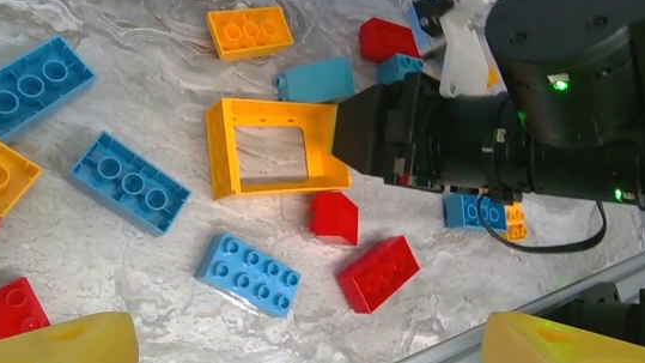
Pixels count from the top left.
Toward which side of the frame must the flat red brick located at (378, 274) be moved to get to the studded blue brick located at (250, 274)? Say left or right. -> left
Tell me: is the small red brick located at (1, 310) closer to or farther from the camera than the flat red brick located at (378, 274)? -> closer
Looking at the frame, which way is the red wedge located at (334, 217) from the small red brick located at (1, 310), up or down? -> up
